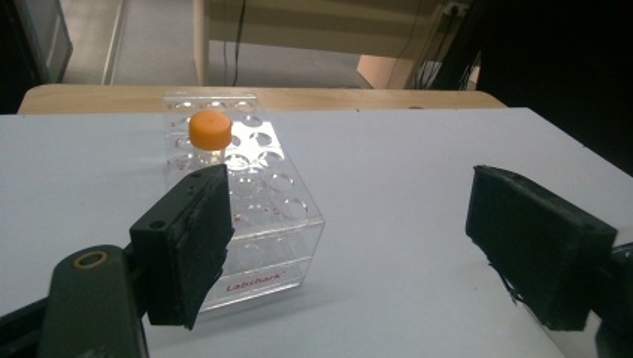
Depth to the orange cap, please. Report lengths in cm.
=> Estimated at 16.0 cm.
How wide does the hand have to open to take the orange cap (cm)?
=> About 2.0 cm, judging by the image.
